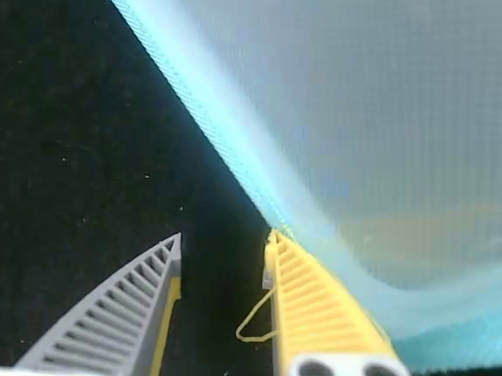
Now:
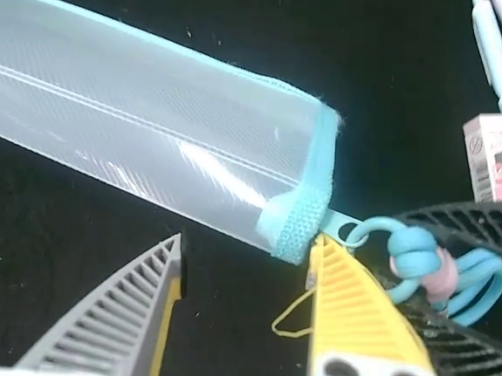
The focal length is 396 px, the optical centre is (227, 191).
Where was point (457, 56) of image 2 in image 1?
out of view
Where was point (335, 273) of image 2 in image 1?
on the gripper
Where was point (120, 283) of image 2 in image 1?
on the gripper
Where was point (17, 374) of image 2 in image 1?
on the gripper
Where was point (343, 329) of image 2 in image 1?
on the gripper
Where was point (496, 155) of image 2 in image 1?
out of view
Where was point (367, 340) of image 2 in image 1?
on the gripper
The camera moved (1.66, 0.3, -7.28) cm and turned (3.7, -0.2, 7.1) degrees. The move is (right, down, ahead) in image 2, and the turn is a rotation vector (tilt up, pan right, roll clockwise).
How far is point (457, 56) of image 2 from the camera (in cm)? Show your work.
Match in image 1: out of view, so can't triangulate
Depth by eye ~ 25.8 cm
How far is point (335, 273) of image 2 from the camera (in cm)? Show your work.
Match in image 1: it moves with the camera, so can't triangulate
Depth by eye ~ 10.4 cm
